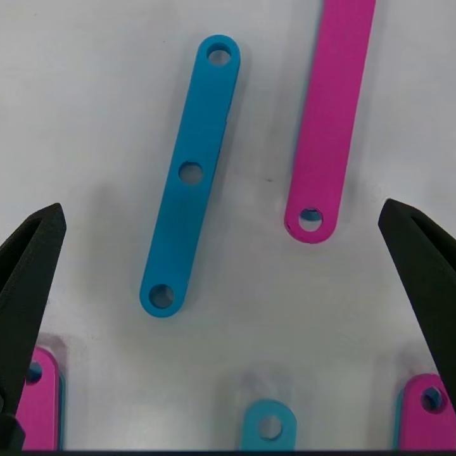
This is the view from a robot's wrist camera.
(1) Suppose wrapping paper unrolled sideways across the frame reached the long pink plastic strip seen at column 344, row 19 first and the blue strip seen at column 166, row 274 second. Which edge, left or right, did it start at?
A. left B. right
Solution: B
(2) If I stand where the camera is, which way do I move my hand to go from the blue strip seen at column 166, row 274 to the long pink plastic strip seen at column 344, row 19, right or left?
A. left B. right
Solution: B
